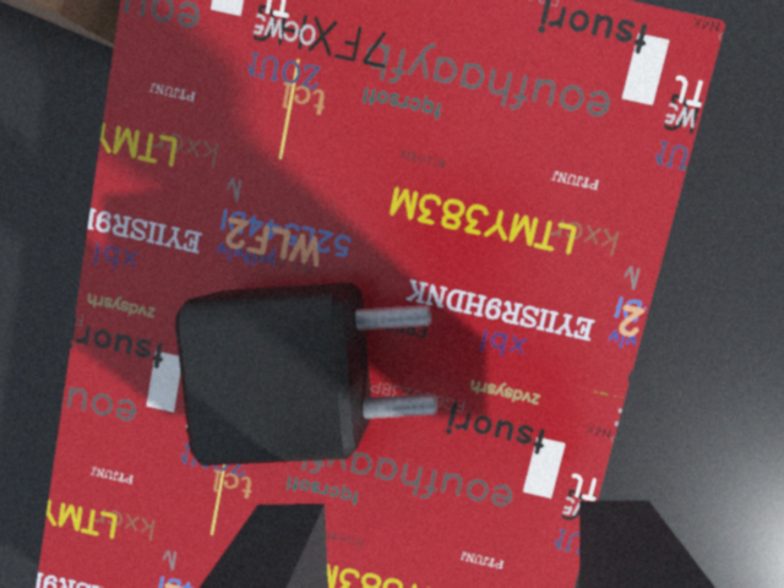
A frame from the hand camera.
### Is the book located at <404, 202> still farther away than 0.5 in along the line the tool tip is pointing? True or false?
True

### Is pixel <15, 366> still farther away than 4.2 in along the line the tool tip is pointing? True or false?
False

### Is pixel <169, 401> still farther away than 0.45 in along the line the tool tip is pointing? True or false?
True

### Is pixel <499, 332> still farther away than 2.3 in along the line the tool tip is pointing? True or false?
False

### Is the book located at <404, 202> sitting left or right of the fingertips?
The book located at <404, 202>? left.

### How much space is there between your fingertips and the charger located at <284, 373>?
approx 0.046 m

